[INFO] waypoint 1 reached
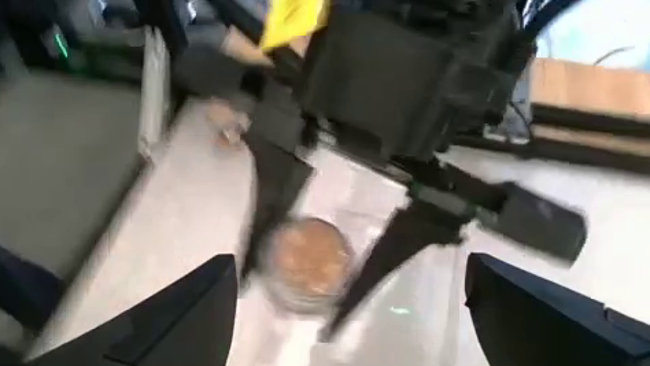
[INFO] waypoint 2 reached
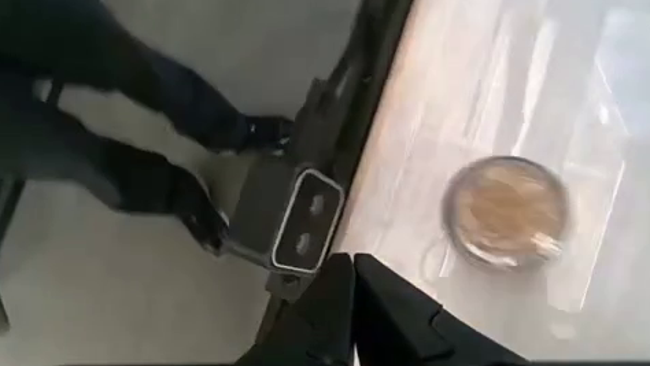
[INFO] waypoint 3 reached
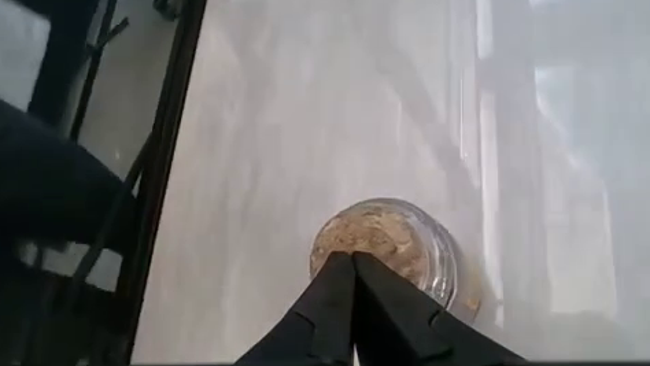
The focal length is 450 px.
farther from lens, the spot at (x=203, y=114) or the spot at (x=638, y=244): spot at (x=203, y=114)
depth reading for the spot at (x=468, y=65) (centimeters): 17.2
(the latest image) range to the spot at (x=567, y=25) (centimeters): 16.0
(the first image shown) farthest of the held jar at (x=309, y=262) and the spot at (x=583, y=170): spot at (x=583, y=170)
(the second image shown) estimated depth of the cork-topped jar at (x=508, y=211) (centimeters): 14.5
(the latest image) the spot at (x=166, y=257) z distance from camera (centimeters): 21.0
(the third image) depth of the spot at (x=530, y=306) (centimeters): 13.8
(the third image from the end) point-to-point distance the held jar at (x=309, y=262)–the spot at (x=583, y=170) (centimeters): 46.2
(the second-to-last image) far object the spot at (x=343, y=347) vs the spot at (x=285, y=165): spot at (x=285, y=165)
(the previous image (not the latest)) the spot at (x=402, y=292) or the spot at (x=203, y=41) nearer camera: spot at (x=402, y=292)
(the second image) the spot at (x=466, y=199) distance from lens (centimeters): 14.9
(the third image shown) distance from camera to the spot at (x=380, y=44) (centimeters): 19.2
